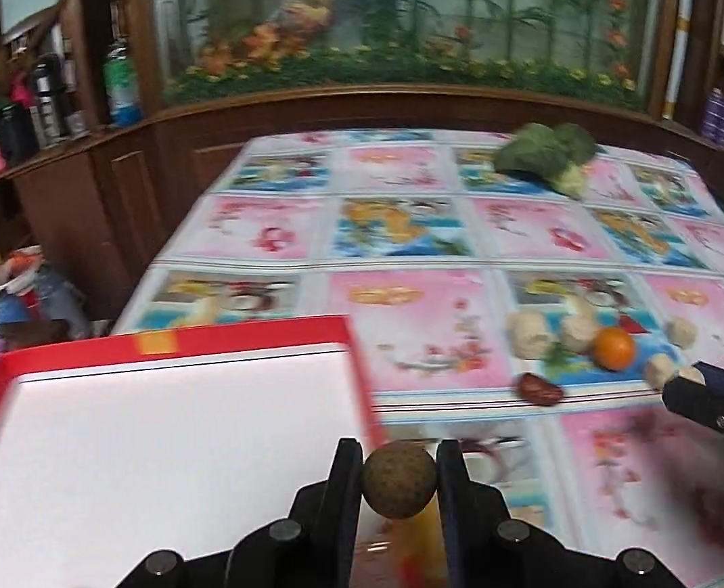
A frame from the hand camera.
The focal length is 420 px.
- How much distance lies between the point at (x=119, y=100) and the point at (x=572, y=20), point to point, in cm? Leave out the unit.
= 152.5
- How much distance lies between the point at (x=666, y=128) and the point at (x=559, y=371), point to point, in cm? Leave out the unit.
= 145.7
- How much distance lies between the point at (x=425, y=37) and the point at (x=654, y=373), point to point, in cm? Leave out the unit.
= 128.8
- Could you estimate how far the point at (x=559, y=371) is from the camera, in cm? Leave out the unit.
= 24.5
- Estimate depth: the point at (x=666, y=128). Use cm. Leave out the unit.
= 112.3
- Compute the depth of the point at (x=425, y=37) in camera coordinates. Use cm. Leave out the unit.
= 115.7
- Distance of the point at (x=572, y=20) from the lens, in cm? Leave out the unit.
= 108.0
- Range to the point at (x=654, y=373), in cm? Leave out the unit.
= 21.9
